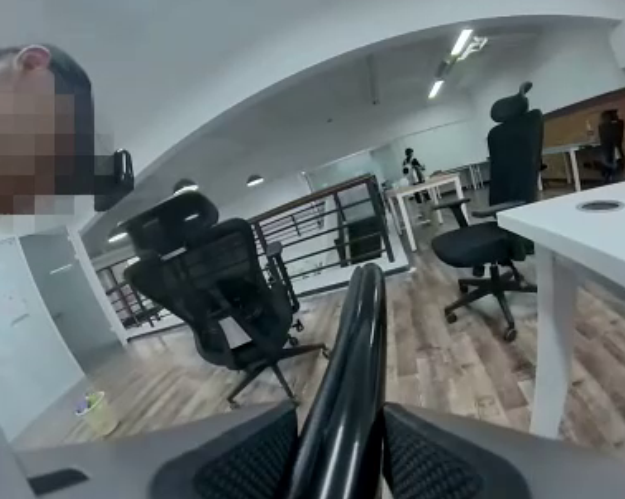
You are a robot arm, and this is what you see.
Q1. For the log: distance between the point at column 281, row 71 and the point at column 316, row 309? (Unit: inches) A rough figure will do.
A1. 94 in.

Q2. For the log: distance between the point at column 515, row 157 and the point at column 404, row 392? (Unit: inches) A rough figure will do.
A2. 52 in.

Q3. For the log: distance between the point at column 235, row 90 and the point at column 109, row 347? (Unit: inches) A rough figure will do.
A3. 186 in.

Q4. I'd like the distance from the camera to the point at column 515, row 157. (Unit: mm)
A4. 1072 mm.

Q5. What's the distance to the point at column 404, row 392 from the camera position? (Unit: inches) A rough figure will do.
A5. 37 in.

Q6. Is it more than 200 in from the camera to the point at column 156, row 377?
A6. Nope.

